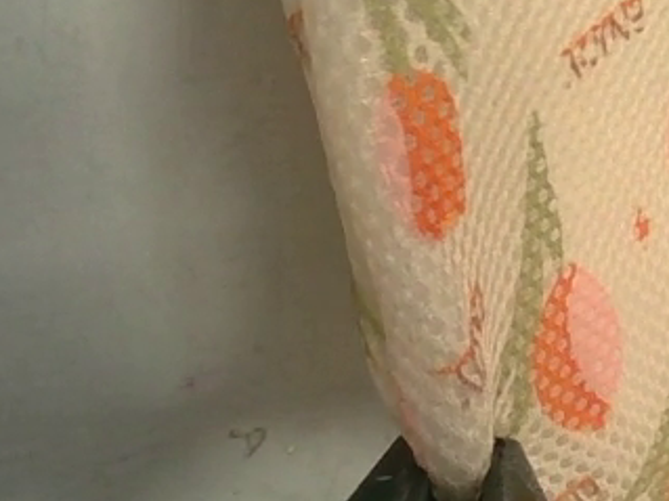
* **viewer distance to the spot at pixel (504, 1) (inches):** 4.9
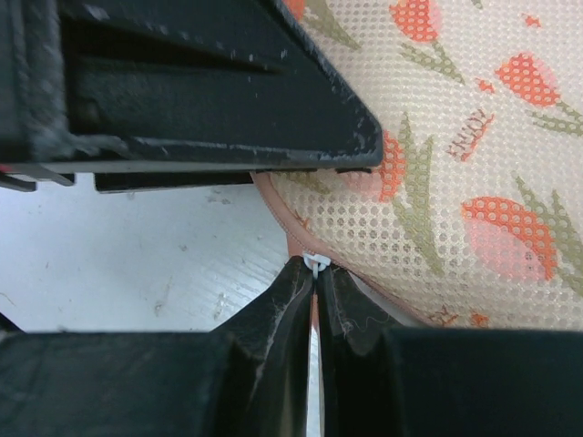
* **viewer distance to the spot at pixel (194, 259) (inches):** 8.6
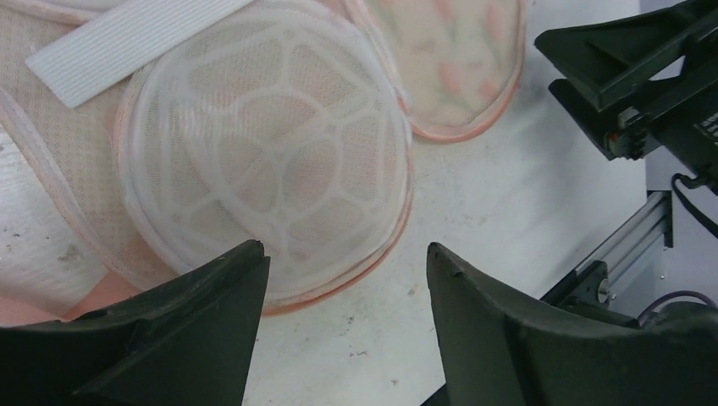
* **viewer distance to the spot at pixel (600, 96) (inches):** 9.2
